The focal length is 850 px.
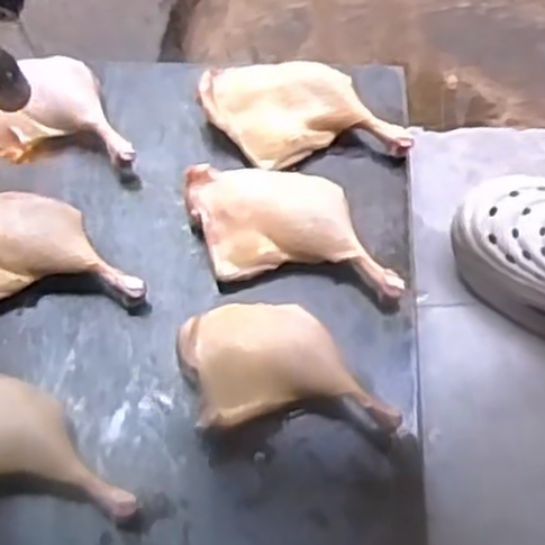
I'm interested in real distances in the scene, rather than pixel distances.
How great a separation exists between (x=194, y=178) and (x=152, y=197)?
0.052 m

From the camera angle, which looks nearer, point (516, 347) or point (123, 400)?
point (123, 400)

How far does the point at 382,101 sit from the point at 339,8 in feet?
1.255

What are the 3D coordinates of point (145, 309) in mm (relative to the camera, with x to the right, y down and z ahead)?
(-94, 27, 622)

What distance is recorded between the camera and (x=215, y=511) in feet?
1.789

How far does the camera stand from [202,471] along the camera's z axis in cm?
55.6

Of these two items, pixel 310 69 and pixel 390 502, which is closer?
pixel 390 502

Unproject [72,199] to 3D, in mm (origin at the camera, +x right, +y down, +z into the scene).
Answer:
(-159, -58, 673)

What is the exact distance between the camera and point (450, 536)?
1.946 feet

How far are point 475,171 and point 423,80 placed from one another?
10.35 inches

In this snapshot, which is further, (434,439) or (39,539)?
(434,439)

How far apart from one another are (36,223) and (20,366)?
0.345 feet

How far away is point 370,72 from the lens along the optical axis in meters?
0.724

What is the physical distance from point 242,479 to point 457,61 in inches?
24.94

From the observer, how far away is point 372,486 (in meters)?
0.556

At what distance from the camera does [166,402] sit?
0.575 meters

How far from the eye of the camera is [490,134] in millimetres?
777

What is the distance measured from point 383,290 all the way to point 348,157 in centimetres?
13.6

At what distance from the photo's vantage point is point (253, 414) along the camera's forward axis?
1.847 ft

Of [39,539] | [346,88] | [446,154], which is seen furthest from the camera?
[446,154]

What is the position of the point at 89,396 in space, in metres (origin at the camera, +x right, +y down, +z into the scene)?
(-0.127, 0.086, 0.579)

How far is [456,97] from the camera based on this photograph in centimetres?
98.1

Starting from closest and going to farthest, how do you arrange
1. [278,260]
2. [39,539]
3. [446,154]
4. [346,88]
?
[39,539], [278,260], [346,88], [446,154]
